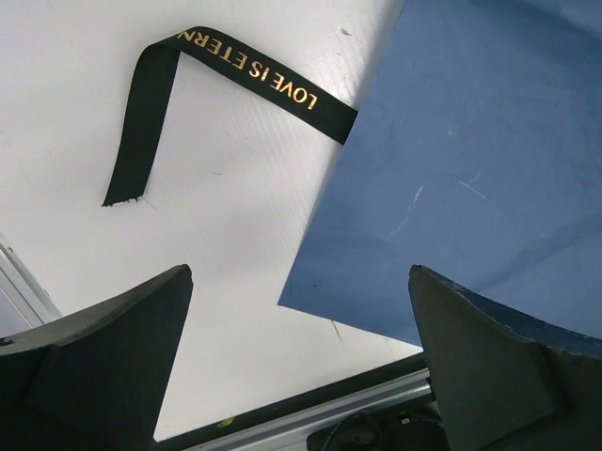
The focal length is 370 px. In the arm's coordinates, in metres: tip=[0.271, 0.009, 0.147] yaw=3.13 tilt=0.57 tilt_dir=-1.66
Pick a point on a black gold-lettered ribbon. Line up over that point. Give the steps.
Black gold-lettered ribbon: pixel (260, 74)
Spot straight below the gripper: (303, 190)
Error right in the image ≈ -0.028 m
Error up in the image ≈ 0.081 m
Image right, in the arm's axes = (cos(yaw), sin(yaw)) = (cos(3.13), sin(3.13)) = (-1.000, 0.012)
Image up, in the arm's axes = (-sin(yaw), cos(yaw)) = (-0.012, -1.000)
Move = error right · image right + error up · image up = -0.028 · (-1.000, 0.012) + 0.081 · (-0.012, -1.000) = (0.027, -0.081) m
Goal = tip + move = (0.271, 0.009) + (0.027, -0.081) = (0.298, -0.072) m
Distance to move = √(0.027² + (-0.081)²) = 0.085 m
Lined up to begin with (within 0.02 m)? 0.085 ≥ 0.02, so no
